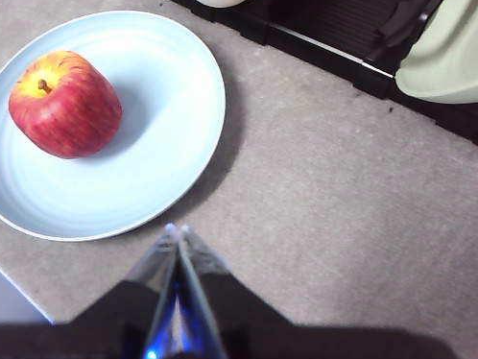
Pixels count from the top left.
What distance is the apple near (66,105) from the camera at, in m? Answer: roughly 0.280 m
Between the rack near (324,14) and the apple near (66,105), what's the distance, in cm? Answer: roughly 21.6 cm
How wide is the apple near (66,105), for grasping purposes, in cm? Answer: roughly 7.5 cm
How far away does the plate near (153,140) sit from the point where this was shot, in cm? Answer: roughly 32.7 cm
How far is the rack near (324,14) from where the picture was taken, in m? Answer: roughly 0.347 m
